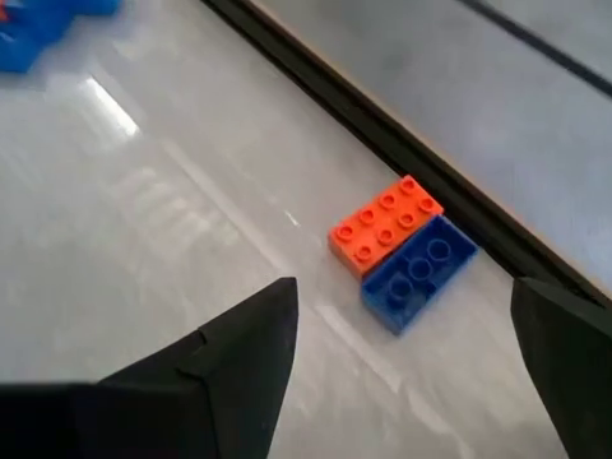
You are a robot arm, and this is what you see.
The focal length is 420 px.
- Is 100 mm more than the distance from the fingertips to the orange block at (385, 226)?
a) Yes
b) No
- b
- The gripper needs to line up with the blue block at (418, 272); what side-to-side move does that take?
a) 22 mm left
b) 22 mm right
- b
- From the camera's perspective on the wrist, up or down to point at the dark frame rail at (375, 123)?
a) down
b) up
- b
- What's the camera's distance to the blue block at (418, 272)?
a) 237 mm
b) 424 mm
- a
- Approach-axis distance from fingertips to the dark frame rail at (375, 123), please.
a) 103 mm
b) 204 mm
- b
